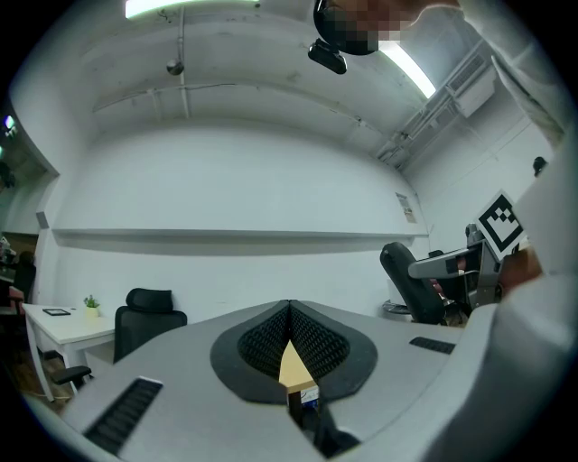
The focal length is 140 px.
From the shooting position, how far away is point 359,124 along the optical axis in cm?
171.0

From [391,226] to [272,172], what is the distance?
158.5 cm

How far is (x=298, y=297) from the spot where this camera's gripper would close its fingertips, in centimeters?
106.5

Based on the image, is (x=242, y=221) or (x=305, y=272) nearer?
(x=242, y=221)

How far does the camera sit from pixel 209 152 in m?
1.100

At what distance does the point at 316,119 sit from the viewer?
5.597 ft

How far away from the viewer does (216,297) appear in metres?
0.881

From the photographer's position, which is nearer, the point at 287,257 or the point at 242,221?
the point at 242,221

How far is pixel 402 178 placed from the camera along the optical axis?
2.286m

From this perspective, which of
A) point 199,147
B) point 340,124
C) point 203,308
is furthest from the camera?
point 340,124

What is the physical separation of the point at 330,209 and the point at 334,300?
0.847 metres

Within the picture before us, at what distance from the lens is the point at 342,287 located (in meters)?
1.204

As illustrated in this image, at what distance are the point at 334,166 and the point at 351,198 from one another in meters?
0.473

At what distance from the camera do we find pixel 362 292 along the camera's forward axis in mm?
1248

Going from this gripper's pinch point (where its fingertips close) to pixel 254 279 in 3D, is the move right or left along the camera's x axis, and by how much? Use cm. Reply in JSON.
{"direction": "left", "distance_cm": 28.3}

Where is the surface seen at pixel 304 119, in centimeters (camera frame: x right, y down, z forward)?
(23.0, -169.9, 170.3)

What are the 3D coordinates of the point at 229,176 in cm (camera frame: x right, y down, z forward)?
(-51.5, -48.2, 107.4)

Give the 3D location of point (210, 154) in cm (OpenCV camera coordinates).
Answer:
(-75.4, -74.3, 109.8)

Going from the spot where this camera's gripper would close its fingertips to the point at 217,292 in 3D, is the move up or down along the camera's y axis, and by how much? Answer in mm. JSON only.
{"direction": "down", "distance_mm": 400}

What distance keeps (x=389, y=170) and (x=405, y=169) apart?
89.0cm

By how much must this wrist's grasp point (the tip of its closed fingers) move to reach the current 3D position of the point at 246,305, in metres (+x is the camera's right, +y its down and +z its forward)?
(-0.333, 0.498, 0.813)

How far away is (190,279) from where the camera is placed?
865mm

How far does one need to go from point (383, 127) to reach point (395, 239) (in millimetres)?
1943

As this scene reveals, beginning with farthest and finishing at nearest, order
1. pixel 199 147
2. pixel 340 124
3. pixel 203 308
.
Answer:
pixel 340 124 → pixel 199 147 → pixel 203 308

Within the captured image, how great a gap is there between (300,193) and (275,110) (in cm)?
142.9

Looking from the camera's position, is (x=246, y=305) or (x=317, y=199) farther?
(x=317, y=199)

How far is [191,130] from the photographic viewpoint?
1.146 meters
